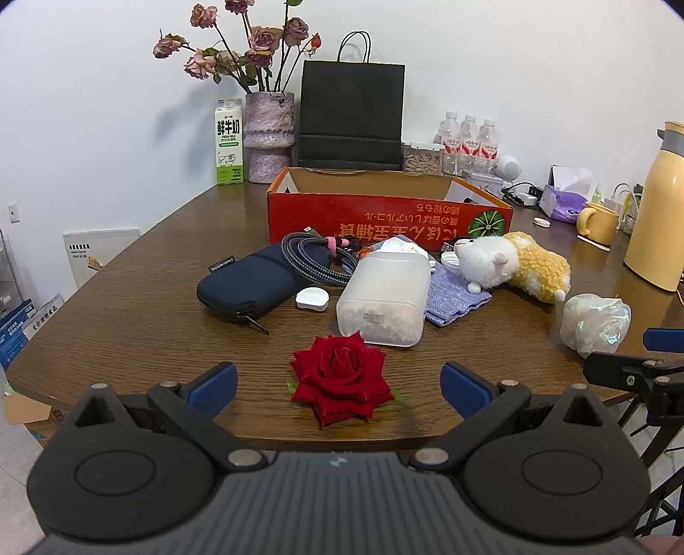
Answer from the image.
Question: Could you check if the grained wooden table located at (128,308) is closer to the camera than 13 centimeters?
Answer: no

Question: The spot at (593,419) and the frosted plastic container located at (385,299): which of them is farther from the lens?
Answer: the frosted plastic container located at (385,299)

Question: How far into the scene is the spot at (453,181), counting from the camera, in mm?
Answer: approximately 574 millimeters

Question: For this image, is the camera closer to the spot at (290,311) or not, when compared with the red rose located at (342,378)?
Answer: no

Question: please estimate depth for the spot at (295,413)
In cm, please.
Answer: approximately 18.5 centimeters

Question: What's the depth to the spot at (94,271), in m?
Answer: approximately 1.005 meters

